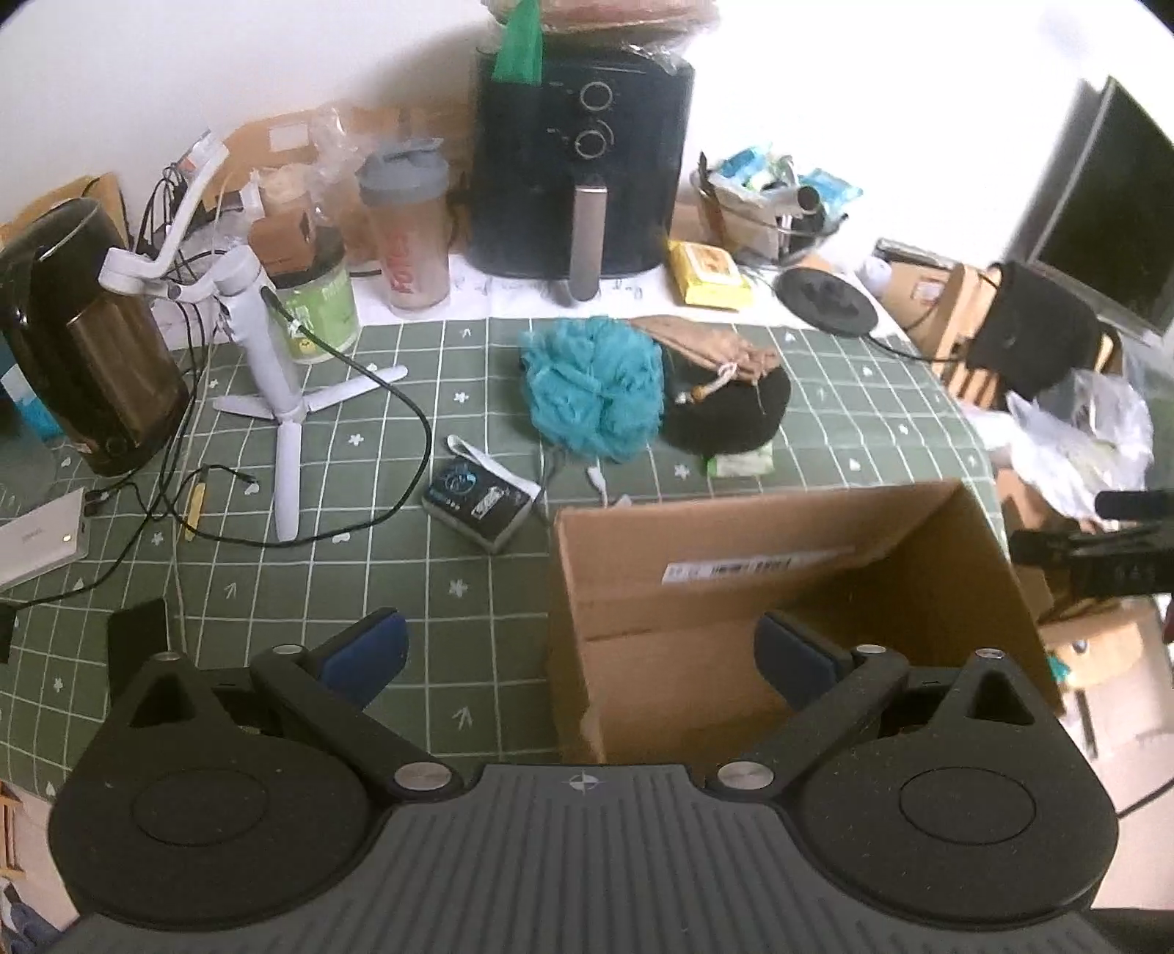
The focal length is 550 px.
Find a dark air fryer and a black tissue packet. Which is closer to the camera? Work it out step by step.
Dark air fryer: pixel (577, 160), depth ≈ 48.9 cm
Black tissue packet: pixel (467, 494), depth ≈ 41.1 cm
Comparison: 41.1 < 48.9
Answer: black tissue packet
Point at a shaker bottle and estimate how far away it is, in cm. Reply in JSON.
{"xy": [401, 177], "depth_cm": 43.0}
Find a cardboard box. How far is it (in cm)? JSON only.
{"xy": [658, 594], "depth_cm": 31.6}
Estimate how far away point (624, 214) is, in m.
0.560
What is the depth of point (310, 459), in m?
0.447
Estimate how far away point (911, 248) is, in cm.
96.3
